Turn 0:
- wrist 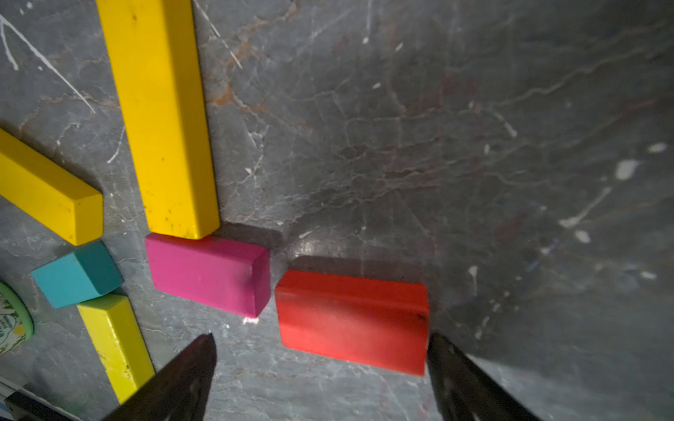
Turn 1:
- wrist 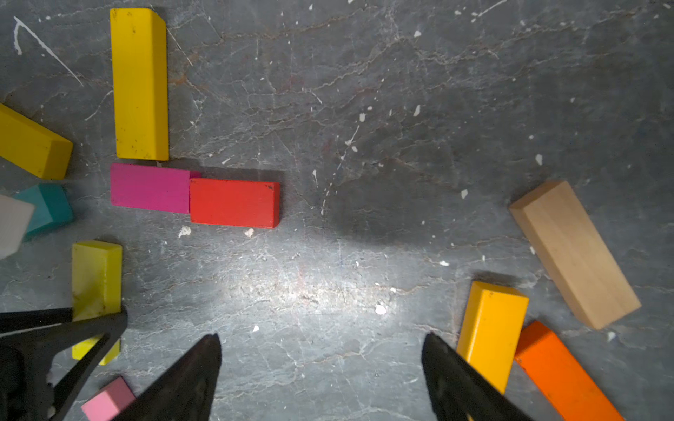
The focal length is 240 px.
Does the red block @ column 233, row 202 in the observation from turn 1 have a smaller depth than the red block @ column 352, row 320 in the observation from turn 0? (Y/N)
N

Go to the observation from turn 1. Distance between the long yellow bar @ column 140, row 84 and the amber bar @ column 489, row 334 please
about 0.279 m

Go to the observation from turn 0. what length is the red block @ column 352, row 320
about 0.059 m

